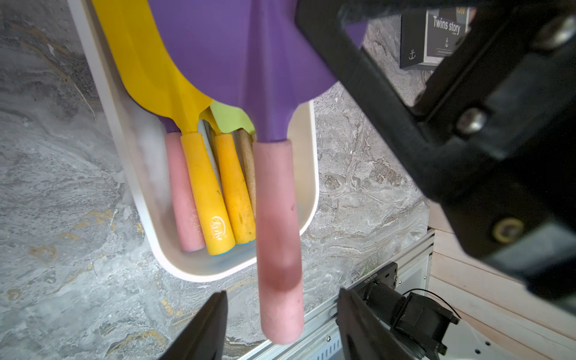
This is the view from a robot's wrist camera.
Horizontally, is the purple shovel at (233, 47) to the left or right of the gripper in the frame?
1. right 2. left
Answer: 2.
Left or right: which lateral move takes the gripper away from the box at (192, 273)?
1. right 2. left
Answer: 1.
On screen, must the purple shovel at (233, 47) move down or up to reach the box at (192, 273)?
1. up 2. down
Answer: 2.
Down or up in the image: which way moves the gripper away from the pink handle at (273, 203)?
1. down 2. up
Answer: 1.
Moving the gripper 0.1 m ahead, are its fingertips carried past the box at (192, 273)?
1. No 2. Yes
Answer: 2.
If a person carried the pink handle at (273, 203) to the box at (192, 273), would they be moving it farther from the camera or closer to the camera?
1. farther 2. closer
Answer: 1.
